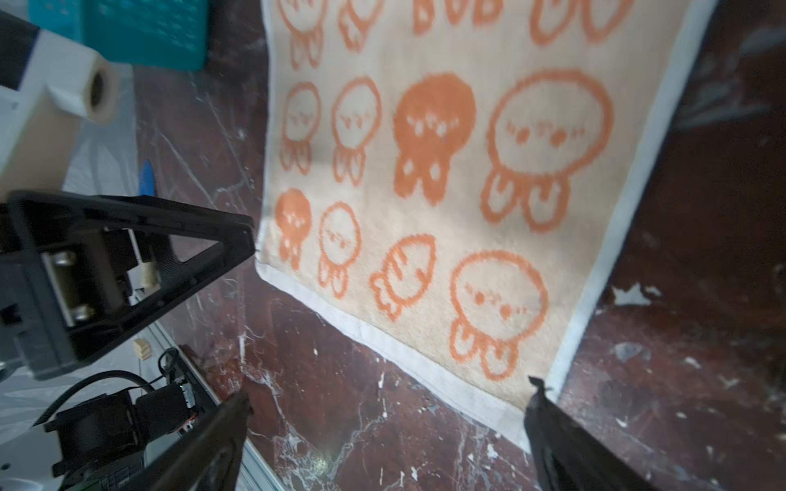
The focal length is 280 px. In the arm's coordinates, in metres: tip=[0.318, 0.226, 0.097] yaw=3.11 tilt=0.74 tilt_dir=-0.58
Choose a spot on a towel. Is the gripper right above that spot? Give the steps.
Towel: pixel (468, 125)
Spot straight below the gripper: (469, 325)
Error right in the image: about -0.002 m
Error up in the image: about 0.105 m
Image right, in the arm's axes = (cos(yaw), sin(yaw)) = (cos(3.11), sin(3.11)) = (-1.000, 0.032)
Image up, in the arm's axes = (-sin(yaw), cos(yaw)) = (-0.032, -1.000)
Move = error right * image right + error up * image up = -0.002 * (-1.000, 0.032) + 0.105 * (-0.032, -1.000) = (-0.001, -0.105) m
Target = tip + move = (0.318, 0.226) + (-0.001, -0.105) = (0.317, 0.121) m
Length of the move = sqrt((-0.001)^2 + (-0.105)^2) = 0.105 m
Lined up (within 0.02 m)? 0.105 >= 0.02, so no
